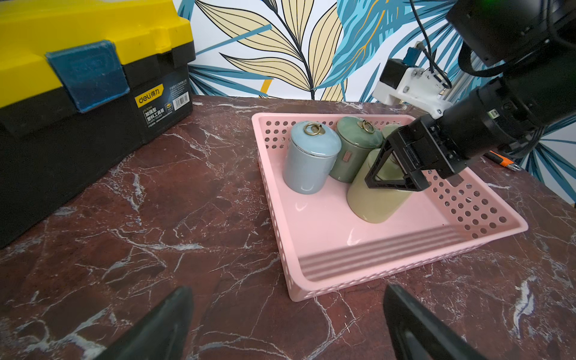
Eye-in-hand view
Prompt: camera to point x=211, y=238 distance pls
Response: 26.8 cm

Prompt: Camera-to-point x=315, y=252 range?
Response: 28.0 cm

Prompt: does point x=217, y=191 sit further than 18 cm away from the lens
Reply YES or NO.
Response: YES

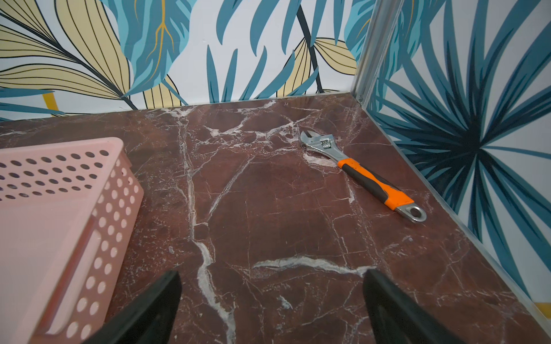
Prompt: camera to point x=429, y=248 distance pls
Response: 22.0 cm

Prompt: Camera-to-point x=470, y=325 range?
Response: 17.7 cm

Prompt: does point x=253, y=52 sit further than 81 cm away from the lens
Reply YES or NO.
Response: NO

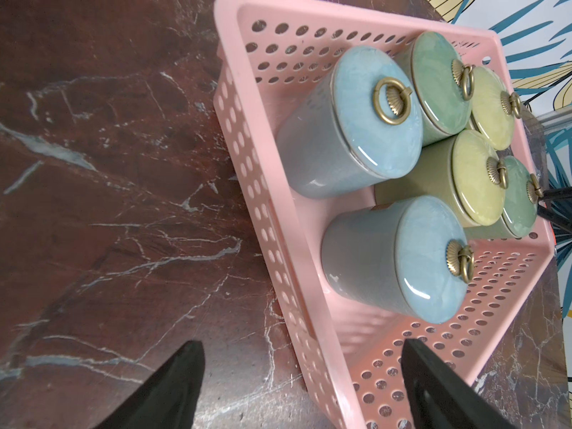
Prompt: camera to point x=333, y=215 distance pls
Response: 21.8 cm

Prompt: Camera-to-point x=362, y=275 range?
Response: 16.5 cm

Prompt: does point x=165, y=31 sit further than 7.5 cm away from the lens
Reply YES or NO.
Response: YES

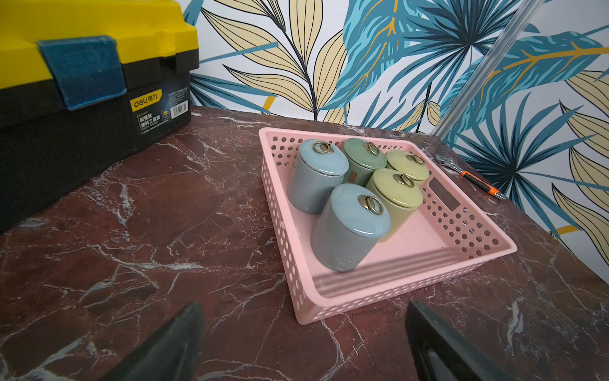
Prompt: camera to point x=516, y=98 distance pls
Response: 64.1 cm

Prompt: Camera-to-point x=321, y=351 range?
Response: 22.5 cm

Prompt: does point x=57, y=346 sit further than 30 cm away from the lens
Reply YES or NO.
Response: NO

